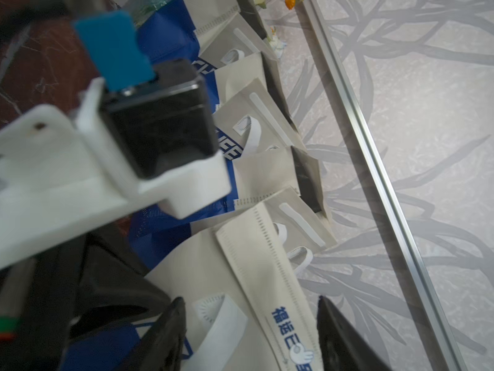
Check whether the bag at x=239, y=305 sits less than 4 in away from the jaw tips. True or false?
True.

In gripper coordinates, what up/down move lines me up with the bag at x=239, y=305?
1.7 in down.

